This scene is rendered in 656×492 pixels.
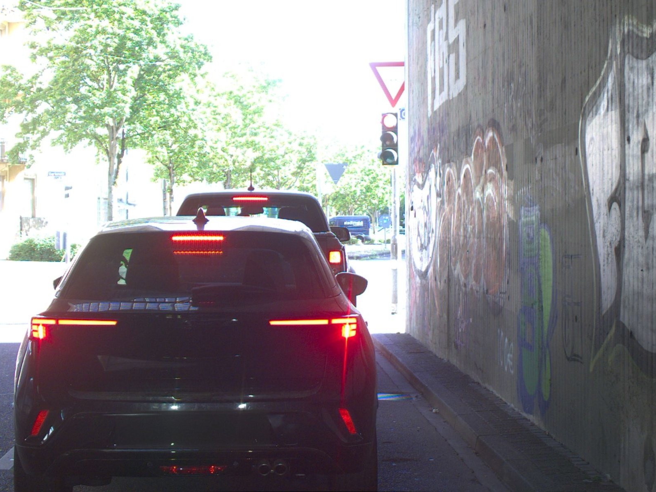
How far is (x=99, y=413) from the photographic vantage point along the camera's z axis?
21.3 ft

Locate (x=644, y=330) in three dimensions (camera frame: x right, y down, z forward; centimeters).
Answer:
(160, 42, 713)

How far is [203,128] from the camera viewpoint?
6243 cm

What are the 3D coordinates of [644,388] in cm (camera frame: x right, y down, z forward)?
(160, 72, 715)

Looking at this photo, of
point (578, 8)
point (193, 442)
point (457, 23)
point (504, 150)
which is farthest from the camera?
point (457, 23)

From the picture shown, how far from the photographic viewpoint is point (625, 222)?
24.8 ft

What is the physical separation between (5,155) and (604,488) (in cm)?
5902

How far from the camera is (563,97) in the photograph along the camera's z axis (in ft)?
29.6

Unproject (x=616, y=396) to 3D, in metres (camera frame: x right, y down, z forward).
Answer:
(1.58, 0.82, 7.70)

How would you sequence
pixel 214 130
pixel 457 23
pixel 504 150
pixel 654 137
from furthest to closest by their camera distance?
1. pixel 214 130
2. pixel 457 23
3. pixel 504 150
4. pixel 654 137

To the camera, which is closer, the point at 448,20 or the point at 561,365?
the point at 561,365

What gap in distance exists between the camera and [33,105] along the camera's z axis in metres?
57.2

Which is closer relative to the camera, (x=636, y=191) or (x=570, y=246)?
(x=636, y=191)

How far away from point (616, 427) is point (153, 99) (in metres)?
54.8

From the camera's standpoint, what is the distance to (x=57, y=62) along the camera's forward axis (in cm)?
7086

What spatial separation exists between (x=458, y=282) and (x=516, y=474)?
5967 millimetres

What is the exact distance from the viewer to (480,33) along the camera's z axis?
12.6 m

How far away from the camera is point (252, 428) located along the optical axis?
638 cm

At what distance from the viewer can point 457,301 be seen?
562 inches

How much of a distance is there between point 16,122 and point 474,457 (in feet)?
164

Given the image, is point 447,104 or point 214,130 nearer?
point 447,104

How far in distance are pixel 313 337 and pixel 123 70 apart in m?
53.4

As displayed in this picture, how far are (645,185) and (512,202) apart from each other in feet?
12.4
